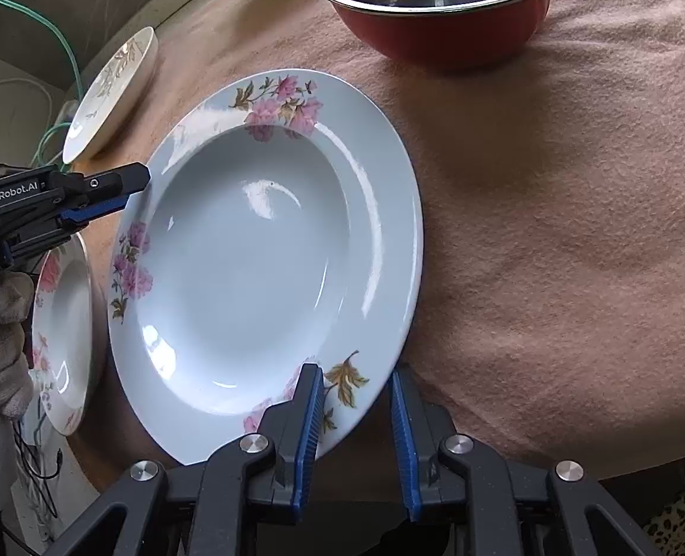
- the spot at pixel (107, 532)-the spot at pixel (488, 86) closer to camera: spot at pixel (107, 532)
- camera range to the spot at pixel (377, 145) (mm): 129
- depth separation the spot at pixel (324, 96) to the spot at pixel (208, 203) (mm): 44
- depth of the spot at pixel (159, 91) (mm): 277
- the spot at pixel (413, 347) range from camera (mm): 136
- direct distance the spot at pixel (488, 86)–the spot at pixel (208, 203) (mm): 156
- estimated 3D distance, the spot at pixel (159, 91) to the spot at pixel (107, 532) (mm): 344
